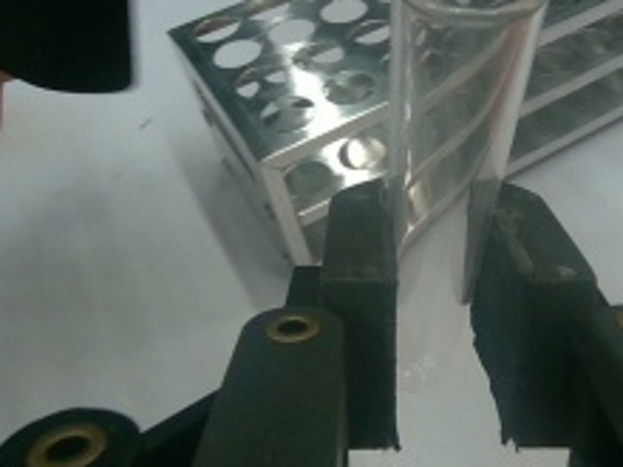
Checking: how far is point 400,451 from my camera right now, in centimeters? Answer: 20.2 centimeters
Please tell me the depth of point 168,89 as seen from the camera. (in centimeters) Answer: 37.0 centimeters
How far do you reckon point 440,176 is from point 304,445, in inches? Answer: 1.4 inches
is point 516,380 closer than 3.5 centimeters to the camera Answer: nope
